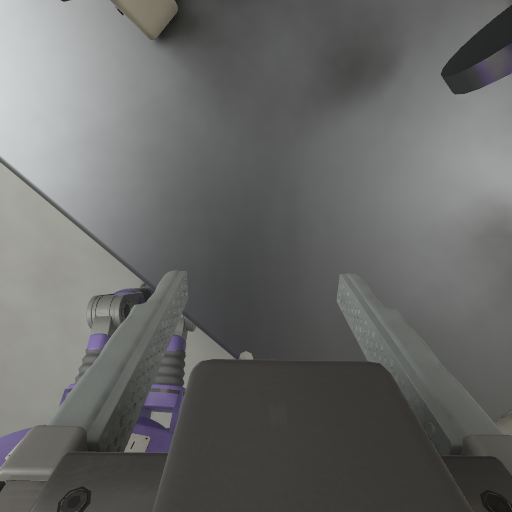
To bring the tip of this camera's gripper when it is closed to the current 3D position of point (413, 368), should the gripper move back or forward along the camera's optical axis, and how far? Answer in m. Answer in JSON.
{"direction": "back", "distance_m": 0.072}

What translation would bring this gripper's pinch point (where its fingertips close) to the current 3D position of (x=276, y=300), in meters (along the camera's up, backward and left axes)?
(-0.048, -0.281, -0.026)

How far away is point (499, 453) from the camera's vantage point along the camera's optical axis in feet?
0.22

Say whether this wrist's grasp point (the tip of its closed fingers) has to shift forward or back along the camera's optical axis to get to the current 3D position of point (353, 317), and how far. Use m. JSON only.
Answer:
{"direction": "back", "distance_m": 0.028}

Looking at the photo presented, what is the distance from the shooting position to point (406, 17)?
332 millimetres

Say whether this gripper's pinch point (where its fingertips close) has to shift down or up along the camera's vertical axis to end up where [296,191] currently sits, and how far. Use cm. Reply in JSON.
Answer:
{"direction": "up", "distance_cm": 9.9}

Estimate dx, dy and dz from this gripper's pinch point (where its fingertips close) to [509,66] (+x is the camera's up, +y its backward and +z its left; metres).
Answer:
(0.147, -0.045, -0.171)

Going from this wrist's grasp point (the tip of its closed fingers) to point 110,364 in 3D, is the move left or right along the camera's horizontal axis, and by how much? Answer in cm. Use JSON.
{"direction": "left", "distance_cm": 4.8}

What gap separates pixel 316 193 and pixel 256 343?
0.788 ft

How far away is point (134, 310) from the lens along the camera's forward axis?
0.12 metres

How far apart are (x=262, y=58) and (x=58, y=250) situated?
3.989 ft

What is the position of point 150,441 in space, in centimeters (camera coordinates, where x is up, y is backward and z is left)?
(-34.5, -57.6, 19.6)

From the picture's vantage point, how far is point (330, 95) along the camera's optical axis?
35.7 cm

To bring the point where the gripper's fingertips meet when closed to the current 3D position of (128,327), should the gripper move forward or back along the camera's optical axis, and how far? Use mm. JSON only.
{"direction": "back", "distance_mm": 56}

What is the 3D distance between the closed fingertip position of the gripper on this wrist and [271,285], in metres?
0.27

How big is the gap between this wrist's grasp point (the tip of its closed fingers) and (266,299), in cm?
28.4

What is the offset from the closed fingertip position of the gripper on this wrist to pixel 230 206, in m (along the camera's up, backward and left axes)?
(0.080, -0.232, 0.037)

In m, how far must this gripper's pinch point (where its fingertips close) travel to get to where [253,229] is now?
0.25

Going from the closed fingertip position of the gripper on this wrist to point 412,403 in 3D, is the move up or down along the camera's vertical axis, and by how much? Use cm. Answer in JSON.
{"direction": "down", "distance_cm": 2.6}

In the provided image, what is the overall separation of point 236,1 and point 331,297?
0.37 meters
